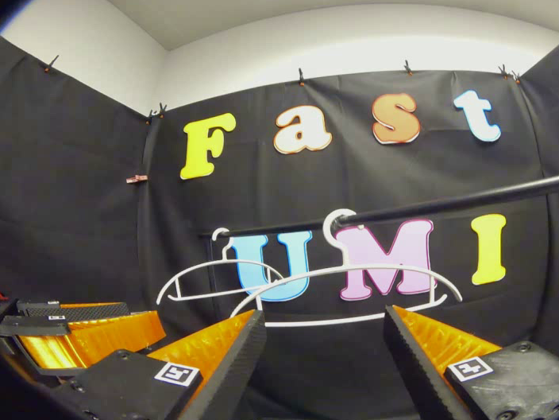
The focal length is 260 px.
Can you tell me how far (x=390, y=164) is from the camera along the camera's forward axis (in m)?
0.844

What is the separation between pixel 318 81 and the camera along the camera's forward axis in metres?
0.995

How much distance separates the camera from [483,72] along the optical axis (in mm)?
794

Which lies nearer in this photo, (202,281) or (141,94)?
(202,281)

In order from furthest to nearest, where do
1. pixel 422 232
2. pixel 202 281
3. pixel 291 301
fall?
pixel 202 281
pixel 291 301
pixel 422 232

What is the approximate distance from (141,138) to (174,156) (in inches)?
10.18

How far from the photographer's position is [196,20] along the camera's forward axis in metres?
1.650

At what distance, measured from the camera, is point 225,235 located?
0.600 meters

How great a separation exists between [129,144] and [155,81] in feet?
4.056

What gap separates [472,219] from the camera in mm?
707

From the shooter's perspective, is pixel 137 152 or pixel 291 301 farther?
pixel 137 152

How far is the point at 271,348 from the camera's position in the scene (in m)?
0.856

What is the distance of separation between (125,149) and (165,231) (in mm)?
497

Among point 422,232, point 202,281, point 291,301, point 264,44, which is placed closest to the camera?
point 422,232

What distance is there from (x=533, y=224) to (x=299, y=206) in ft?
3.130

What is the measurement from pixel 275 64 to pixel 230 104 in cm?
86.6

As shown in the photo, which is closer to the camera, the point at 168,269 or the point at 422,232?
the point at 422,232

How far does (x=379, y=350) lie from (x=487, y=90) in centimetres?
138.7

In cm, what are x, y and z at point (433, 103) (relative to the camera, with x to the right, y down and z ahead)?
(63.1, -50.5, 83.2)

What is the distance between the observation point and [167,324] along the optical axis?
956 mm

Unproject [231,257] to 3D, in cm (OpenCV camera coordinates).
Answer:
(-18.7, 20.5, 94.9)

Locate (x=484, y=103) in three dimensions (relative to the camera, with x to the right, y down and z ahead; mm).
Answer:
(898, -535, 756)

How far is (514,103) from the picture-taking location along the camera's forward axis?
70.5cm
